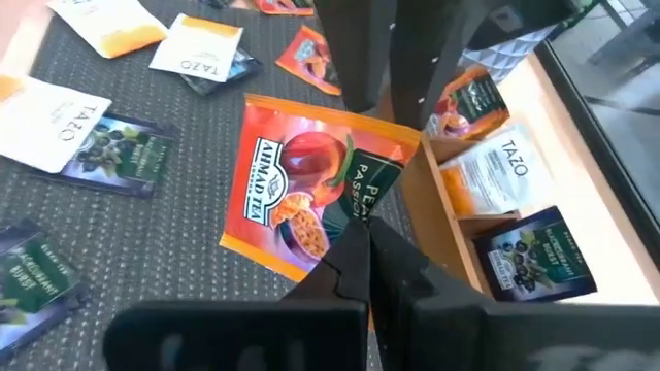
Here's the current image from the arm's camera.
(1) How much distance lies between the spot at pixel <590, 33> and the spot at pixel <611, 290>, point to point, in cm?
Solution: 367.2 centimeters
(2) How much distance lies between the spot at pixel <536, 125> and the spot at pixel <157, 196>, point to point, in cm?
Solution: 47.8 centimeters
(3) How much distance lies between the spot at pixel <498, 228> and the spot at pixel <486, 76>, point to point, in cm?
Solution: 14.4 centimeters
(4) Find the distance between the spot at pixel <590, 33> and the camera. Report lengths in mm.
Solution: 2999 millimeters
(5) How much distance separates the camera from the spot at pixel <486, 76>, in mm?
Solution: 319 millimeters
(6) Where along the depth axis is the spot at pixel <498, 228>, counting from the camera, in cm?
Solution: 29.5 centimeters
